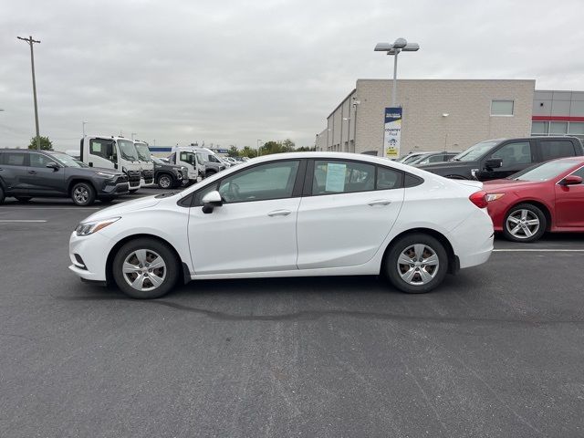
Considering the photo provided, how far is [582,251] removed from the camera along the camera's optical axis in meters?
6.82

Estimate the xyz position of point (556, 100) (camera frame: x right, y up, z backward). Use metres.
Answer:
(24.88, 11.13, -40.03)

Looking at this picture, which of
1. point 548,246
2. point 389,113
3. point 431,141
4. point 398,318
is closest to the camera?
point 398,318

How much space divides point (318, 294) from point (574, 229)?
213 inches

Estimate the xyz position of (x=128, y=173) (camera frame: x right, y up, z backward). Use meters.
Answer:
(-6.18, 1.70, -16.03)

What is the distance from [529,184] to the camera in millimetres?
7402

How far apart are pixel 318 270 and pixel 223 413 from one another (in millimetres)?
2231

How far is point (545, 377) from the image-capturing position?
301cm

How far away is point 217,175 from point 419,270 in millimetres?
2476

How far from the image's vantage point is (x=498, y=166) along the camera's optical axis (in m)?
9.52

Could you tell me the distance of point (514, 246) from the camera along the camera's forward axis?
7168 millimetres

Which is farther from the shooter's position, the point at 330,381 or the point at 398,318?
the point at 398,318

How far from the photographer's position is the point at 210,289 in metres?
4.92

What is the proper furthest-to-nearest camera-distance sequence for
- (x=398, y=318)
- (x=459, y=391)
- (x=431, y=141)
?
(x=431, y=141) > (x=398, y=318) > (x=459, y=391)

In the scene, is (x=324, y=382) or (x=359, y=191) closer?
(x=324, y=382)

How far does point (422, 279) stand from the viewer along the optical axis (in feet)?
15.6

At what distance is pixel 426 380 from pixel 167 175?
19.2 m

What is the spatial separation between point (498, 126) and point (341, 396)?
38.9 m

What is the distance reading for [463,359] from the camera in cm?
328

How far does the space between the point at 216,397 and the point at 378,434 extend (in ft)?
3.46

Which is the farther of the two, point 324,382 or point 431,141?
point 431,141

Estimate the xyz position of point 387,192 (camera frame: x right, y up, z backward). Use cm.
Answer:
(105, 30, -470)

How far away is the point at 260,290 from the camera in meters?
4.90
